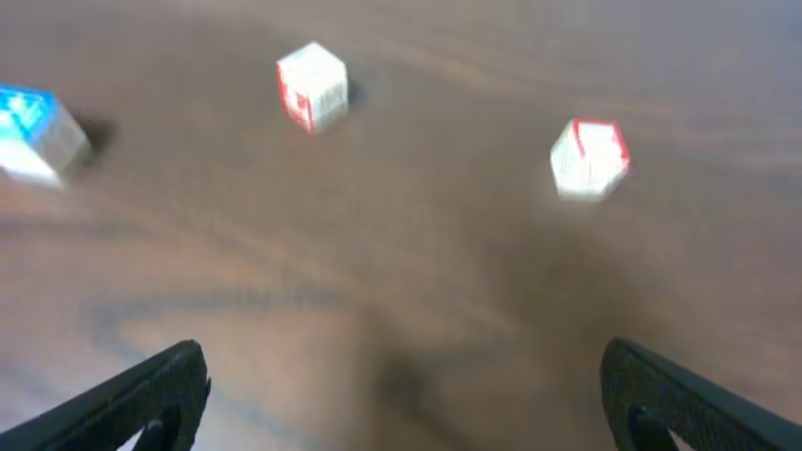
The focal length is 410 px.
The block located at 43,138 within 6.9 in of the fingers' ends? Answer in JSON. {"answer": false}
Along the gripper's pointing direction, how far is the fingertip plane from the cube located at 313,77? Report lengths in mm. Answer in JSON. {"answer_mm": 177}
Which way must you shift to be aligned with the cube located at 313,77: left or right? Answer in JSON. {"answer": "left"}
